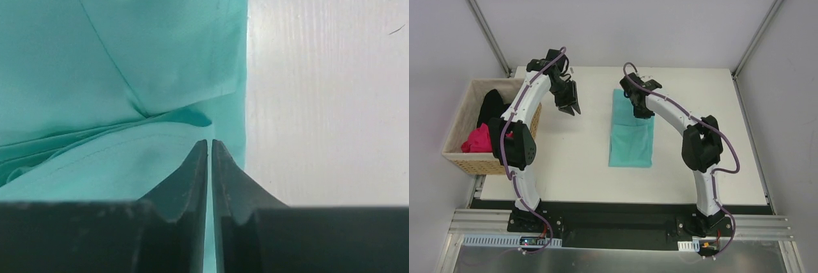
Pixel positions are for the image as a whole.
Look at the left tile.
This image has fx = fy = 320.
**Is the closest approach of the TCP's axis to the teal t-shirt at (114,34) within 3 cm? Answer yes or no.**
no

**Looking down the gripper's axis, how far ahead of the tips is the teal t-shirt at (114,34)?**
Around 0.07 m forward.

